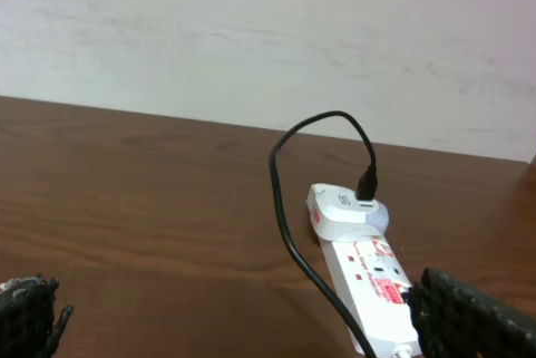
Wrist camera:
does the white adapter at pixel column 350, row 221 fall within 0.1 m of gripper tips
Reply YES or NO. NO.
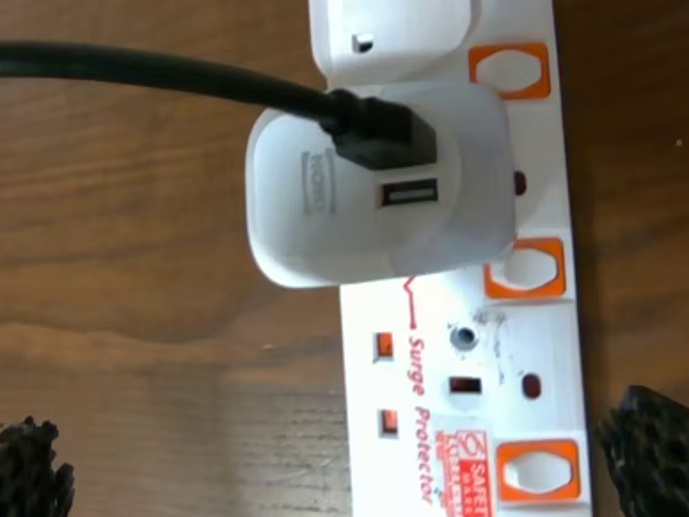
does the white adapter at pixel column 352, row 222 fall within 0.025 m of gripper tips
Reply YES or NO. NO.
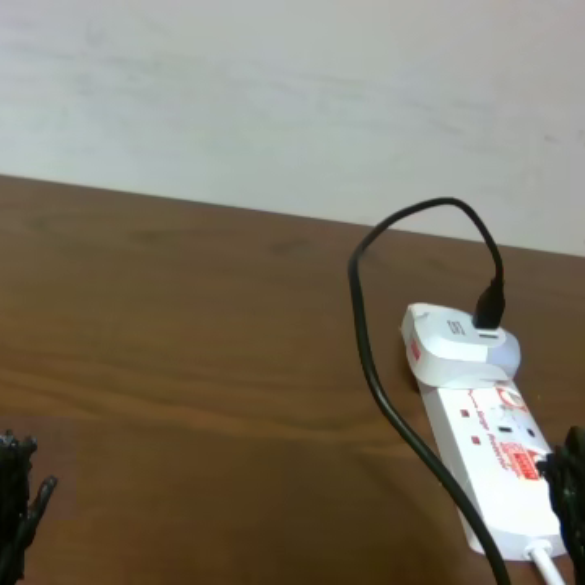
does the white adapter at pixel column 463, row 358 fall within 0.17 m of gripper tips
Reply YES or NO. NO.
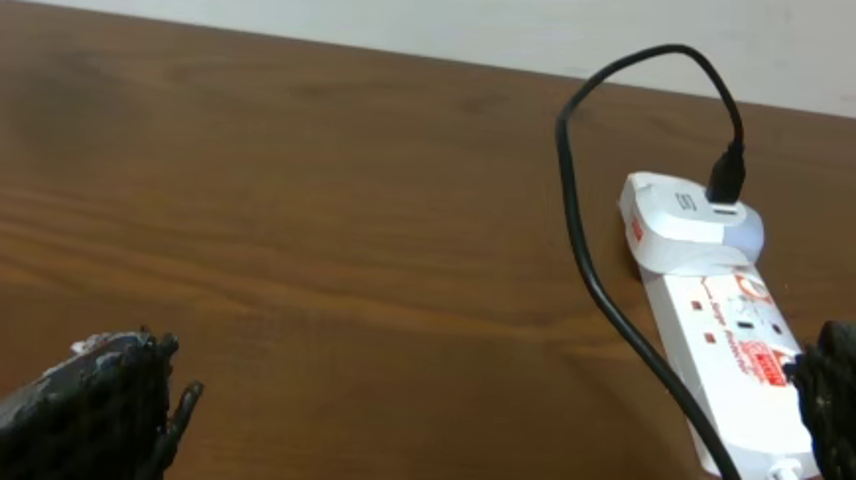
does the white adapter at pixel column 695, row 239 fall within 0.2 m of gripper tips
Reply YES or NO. NO.
